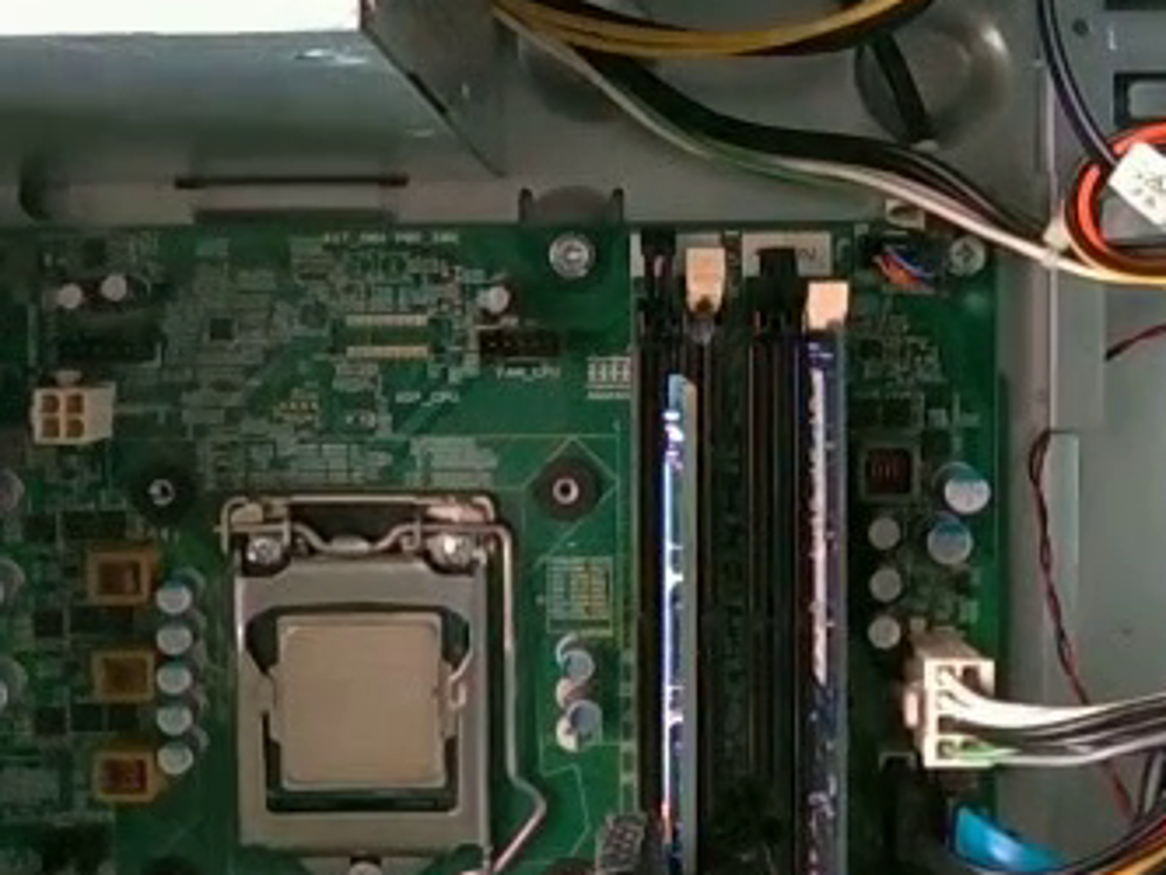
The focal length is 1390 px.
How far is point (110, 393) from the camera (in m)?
0.255
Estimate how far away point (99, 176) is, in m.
0.255
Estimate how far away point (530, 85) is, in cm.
26.4
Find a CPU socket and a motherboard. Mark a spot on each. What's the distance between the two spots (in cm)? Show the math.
CPU socket: at (365, 593), depth ≈ 25.3 cm
Motherboard: at (239, 593), depth ≈ 25.3 cm
Gap across the image ≈ 2.3 cm
Depth gap = 25.3 − 25.3 = 0.0 cm
Total distance = √(gap across the image² + depth gap²) = √(2.3² + 0.0²) = 2.3 cm
